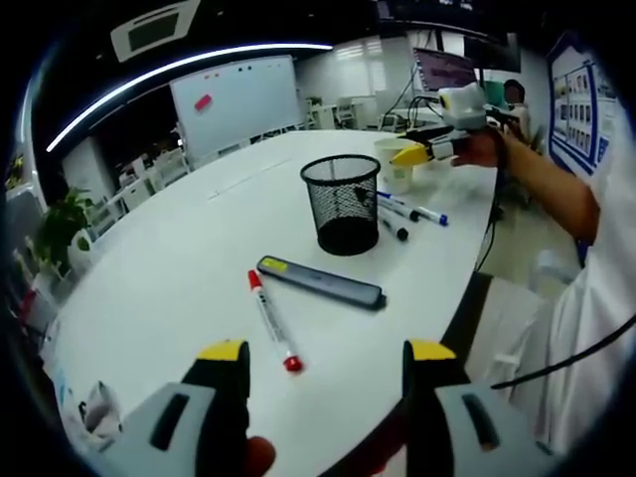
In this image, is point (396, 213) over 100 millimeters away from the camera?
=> yep
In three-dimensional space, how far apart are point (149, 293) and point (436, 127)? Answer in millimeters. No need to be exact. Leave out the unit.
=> 568
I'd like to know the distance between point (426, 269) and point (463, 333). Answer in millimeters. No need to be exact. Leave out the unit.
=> 159
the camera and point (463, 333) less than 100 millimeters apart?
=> nope
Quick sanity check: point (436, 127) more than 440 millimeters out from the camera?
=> nope
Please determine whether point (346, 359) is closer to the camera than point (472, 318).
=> yep
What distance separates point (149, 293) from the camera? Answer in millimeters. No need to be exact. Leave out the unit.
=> 249
